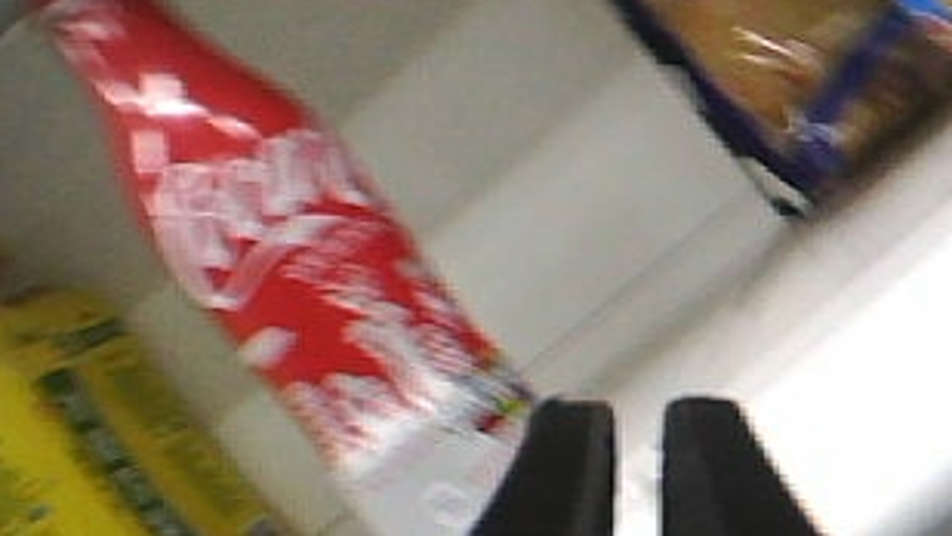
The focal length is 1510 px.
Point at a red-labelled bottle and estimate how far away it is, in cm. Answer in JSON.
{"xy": [266, 217], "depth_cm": 36.3}
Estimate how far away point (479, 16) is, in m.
0.658
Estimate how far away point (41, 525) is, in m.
0.576
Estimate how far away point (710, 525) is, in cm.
9.8
